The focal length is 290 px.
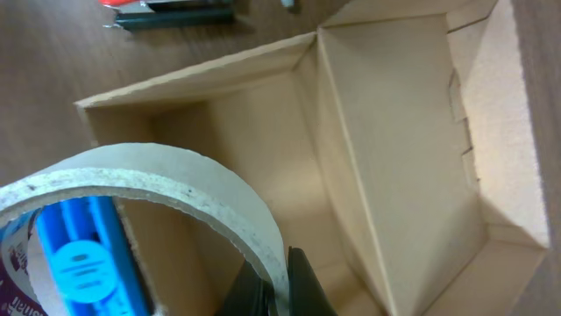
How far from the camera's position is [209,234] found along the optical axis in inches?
10.27

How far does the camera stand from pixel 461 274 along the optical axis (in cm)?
21.4

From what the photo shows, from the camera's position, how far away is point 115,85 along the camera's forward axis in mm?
245

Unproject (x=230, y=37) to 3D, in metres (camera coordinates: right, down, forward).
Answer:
(-0.042, -0.105, 0.248)

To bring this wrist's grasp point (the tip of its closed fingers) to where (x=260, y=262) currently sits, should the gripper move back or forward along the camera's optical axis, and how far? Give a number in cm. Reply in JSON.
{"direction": "back", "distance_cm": 2.2}

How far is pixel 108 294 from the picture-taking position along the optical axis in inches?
9.32

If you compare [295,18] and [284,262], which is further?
[295,18]

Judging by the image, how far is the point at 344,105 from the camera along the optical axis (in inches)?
6.40

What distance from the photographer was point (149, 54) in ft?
0.803

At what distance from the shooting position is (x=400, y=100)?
189 mm

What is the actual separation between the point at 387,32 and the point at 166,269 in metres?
0.211

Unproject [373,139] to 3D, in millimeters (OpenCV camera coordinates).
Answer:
(59, -11, 174)

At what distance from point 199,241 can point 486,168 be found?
0.252 m

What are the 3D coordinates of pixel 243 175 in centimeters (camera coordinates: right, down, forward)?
(-3.1, 1.6, 25.7)

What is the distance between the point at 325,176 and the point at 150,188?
202 millimetres

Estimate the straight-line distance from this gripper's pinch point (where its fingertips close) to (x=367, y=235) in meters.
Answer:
0.101

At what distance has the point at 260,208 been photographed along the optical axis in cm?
9.2

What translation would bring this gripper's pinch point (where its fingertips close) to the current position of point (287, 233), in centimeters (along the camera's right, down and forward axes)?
(0.9, 3.6, 16.9)

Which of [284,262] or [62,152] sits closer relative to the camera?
[284,262]

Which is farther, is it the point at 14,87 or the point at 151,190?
the point at 14,87

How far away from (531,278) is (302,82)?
212mm

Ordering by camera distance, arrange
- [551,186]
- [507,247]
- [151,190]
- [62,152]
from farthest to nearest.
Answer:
1. [551,186]
2. [62,152]
3. [507,247]
4. [151,190]

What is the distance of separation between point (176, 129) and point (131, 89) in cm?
10.1

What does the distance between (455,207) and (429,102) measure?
0.273 feet

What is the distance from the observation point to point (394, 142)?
18.4 cm

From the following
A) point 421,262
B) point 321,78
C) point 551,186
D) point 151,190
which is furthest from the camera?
point 551,186

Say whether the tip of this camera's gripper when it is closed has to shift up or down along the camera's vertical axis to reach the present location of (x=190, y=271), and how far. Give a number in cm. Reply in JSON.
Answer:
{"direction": "down", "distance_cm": 5.7}
